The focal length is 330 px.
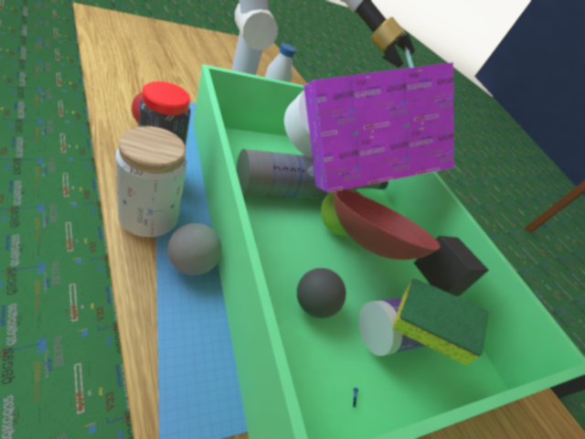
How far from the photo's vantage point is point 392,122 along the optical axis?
1.586ft

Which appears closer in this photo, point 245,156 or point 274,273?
point 274,273

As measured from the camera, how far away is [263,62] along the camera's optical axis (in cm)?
99.1

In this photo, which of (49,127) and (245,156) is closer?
(245,156)

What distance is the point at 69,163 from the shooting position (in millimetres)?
1319

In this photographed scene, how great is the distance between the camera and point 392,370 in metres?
0.443

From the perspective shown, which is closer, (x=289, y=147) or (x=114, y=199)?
(x=114, y=199)

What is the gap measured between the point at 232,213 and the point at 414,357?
0.325 metres

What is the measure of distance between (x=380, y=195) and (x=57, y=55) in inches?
77.33

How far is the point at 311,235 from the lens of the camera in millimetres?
561

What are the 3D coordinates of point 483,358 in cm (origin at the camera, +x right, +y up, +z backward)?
(29.4, -21.3, -51.1)

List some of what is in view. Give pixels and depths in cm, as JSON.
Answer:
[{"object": "sponge", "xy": [441, 322], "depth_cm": 37.5}, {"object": "jar", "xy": [149, 180], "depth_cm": 37.7}, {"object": "bowl", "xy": [386, 221], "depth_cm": 53.1}, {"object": "bottle", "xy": [281, 175], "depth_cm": 54.1}]

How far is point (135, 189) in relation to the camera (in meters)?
0.386

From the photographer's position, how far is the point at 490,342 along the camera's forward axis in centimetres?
51.2

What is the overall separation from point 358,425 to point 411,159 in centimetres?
36.6

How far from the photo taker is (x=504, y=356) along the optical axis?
1.617 ft

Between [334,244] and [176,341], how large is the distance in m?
0.293

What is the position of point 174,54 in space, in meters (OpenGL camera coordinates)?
(-0.298, 0.415, -0.834)
